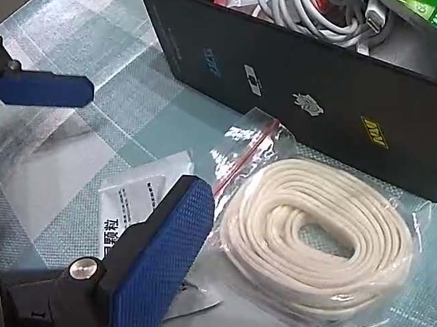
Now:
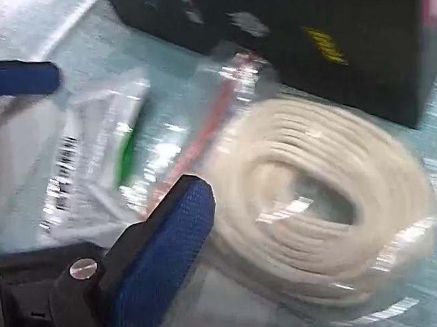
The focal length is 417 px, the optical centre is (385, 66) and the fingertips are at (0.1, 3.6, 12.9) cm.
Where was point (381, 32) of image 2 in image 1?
[422, 128]
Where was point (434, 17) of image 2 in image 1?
out of view
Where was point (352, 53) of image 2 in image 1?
[394, 140]
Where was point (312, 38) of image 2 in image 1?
[365, 125]
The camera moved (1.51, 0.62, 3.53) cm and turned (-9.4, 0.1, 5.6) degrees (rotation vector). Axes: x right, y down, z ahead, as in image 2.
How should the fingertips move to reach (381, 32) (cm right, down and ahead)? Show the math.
Same point in image 1: (422, 128)
Lens distortion: small
Corrected for the turn = (422, 128) rotated by (9.4, -0.1, -5.6) degrees = (423, 55)
Shift in x = 423 - 381 = 42 px
Pixels from centre = 423 - 385 = 38 px
Depth = (focal length * move right - pixels from centre * move ahead) / shift = (417 * 1.51 - 38 * 3.53) / 42 = (629.67 - 134.14) / 42 = 495.53 / 42 = 11.8 cm
Right of the camera = (x - centre x) * depth / focal length = (381 - 385) * 11.8 / 417 = -0.1 cm
Down from the camera = (y - centre y) * depth / focal length = (32 - 66) * 11.8 / 417 = -1.0 cm
Offset = (right, down, depth) - fingertips = (-0.1, -1.0, 11.8) - (0.1, 3.6, 12.9) = (-0.2, -4.6, -1.1) cm
Between the fingers? no
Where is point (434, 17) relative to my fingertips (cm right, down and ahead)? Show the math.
Same point in image 1: out of view, so can't triangulate
Depth by eye ≈ 12.2 cm
Right of the camera = (x - centre x) * depth / focal length = (434 - 385) * 12.2 / 417 = 1.4 cm
Down from the camera = (y - centre y) * depth / focal length = (17 - 66) * 12.2 / 417 = -1.4 cm
Offset = (right, down, depth) - fingertips = (1.4, -1.4, 12.2) - (0.1, 3.6, 12.9) = (1.3, -5.0, -0.7) cm
Between the fingers? no
